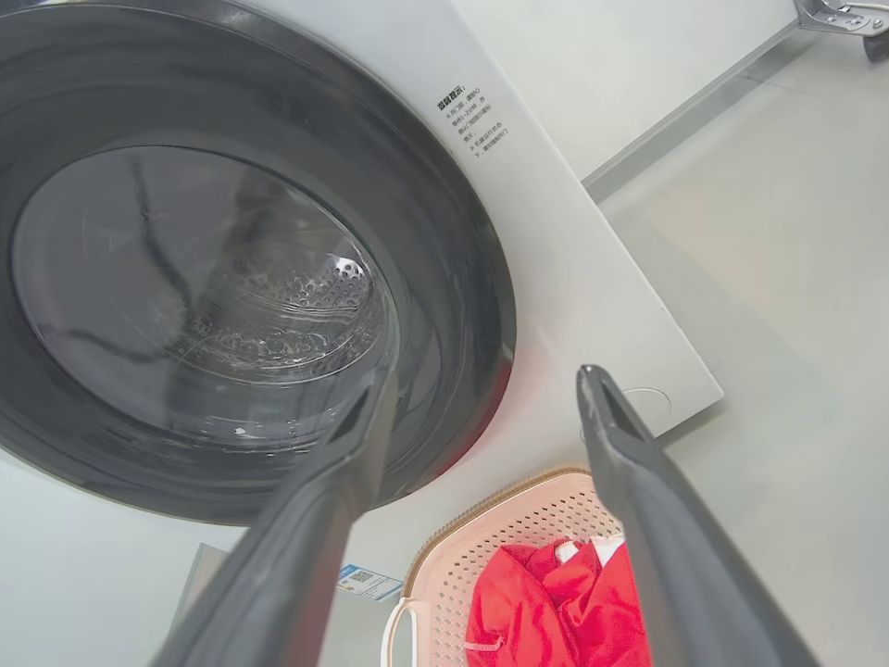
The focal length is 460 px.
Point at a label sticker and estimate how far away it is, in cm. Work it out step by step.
Location: (471, 114)
Opposite edges: (455, 132), (491, 104)
Size in pixels = √((491 − 455)² + (132 − 104)²) = 46 px
Real size ≈ 3.3 cm
Depth = focal length × real size / size in pixels = 460 × 3.3 / 46 = 33.0 cm
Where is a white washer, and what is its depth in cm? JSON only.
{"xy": [591, 313], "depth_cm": 44.9}
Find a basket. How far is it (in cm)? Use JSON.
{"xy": [550, 508], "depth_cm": 51.4}
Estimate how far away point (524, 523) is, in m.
0.533
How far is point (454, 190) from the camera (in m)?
0.331
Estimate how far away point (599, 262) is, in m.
0.420
